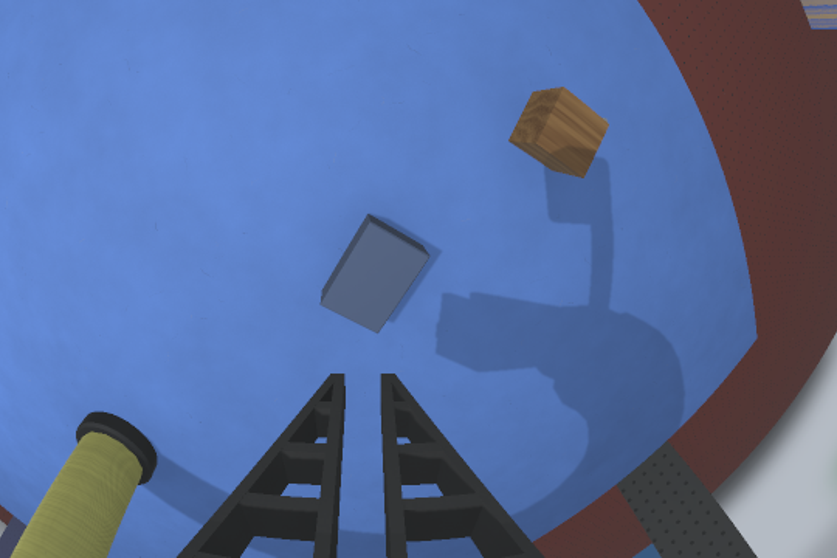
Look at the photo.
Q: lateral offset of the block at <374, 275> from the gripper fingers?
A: right: 0.6 cm
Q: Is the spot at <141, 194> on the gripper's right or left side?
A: left
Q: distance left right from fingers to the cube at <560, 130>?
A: right: 11.0 cm
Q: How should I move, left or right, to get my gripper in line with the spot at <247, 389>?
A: left
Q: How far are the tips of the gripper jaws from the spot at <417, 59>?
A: 18.7 cm
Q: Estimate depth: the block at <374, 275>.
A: 22.2 cm
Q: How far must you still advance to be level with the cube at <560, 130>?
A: 9.5 cm
